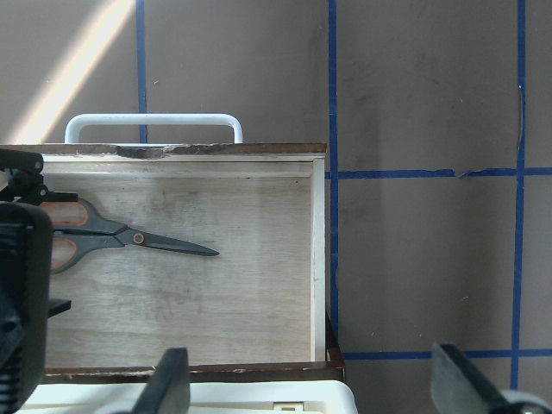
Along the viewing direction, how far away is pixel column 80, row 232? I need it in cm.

About 39.6 centimeters

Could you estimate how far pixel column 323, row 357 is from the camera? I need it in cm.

About 34.7 centimeters

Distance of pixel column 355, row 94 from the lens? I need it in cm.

About 50.1 centimeters

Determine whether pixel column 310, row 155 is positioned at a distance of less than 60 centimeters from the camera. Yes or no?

Yes

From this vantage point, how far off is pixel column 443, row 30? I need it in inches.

About 19.4 inches

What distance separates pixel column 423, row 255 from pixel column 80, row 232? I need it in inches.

About 15.8 inches

